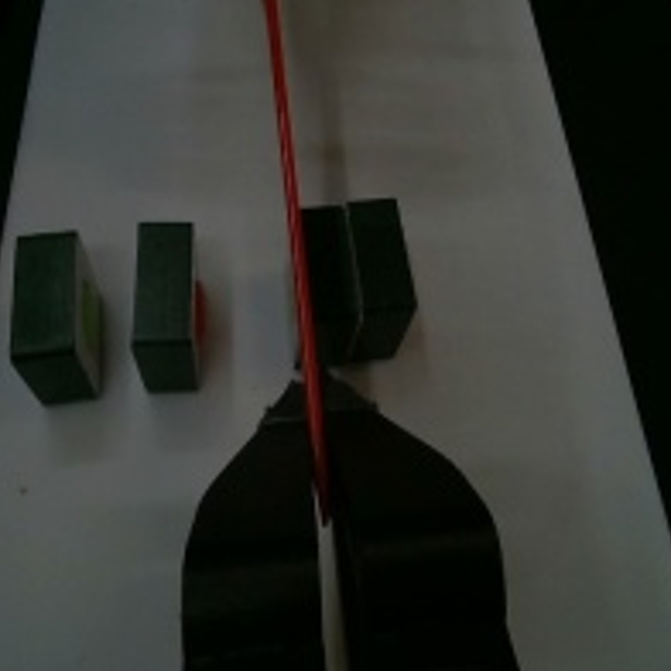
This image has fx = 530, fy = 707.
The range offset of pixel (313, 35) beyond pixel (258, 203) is 33 millimeters.
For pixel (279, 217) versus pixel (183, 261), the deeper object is pixel (279, 217).
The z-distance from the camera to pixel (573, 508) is 190 millimeters.
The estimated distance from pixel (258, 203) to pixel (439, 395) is 89 millimeters.
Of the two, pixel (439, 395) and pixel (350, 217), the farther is pixel (439, 395).
